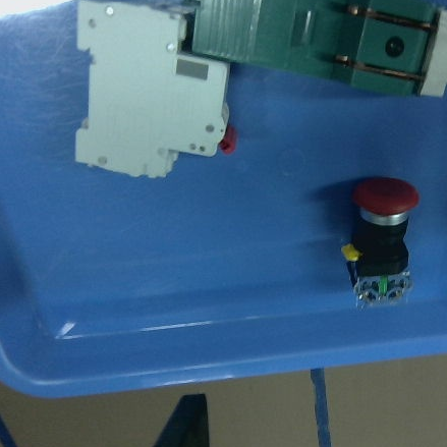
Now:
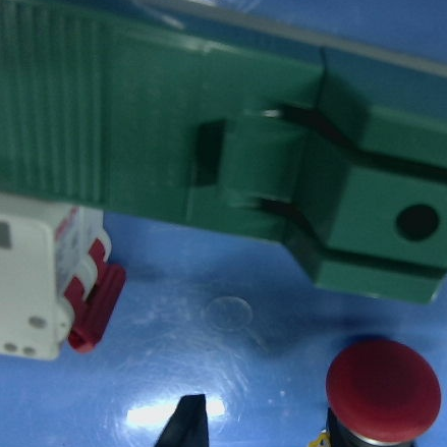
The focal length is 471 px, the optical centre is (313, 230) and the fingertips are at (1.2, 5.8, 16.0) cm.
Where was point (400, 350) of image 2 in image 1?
[392, 179]
